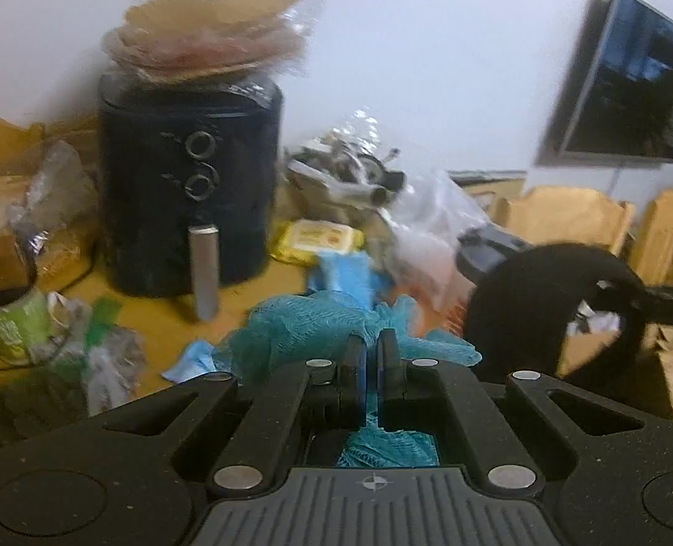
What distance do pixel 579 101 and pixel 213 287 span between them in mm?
1074

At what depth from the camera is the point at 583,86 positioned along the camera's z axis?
104.7 cm

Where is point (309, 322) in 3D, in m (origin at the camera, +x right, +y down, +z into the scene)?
(-0.008, 0.016, 0.145)

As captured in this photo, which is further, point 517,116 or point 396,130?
point 517,116

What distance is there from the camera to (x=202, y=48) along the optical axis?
15.31 inches

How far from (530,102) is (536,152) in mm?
186

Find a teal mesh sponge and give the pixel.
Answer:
(315, 336)

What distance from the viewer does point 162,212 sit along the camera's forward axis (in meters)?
0.508

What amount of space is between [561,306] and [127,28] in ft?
1.584

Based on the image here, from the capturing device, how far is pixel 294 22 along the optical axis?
457 mm

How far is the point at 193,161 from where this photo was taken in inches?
19.09

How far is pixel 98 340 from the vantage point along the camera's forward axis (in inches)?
19.12

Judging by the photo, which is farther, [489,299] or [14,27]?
[14,27]

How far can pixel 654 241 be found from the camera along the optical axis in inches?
37.72

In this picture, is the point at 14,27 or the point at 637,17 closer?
the point at 14,27

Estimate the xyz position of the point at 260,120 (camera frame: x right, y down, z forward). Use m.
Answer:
(-0.089, -0.173, 0.505)

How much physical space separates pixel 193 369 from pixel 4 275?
239 mm

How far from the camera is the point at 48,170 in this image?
617 mm
